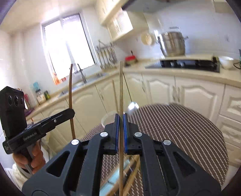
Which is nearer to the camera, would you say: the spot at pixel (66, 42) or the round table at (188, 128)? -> The round table at (188, 128)
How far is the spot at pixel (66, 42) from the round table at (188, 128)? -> 2.011 m
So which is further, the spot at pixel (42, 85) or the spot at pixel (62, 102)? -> The spot at pixel (42, 85)
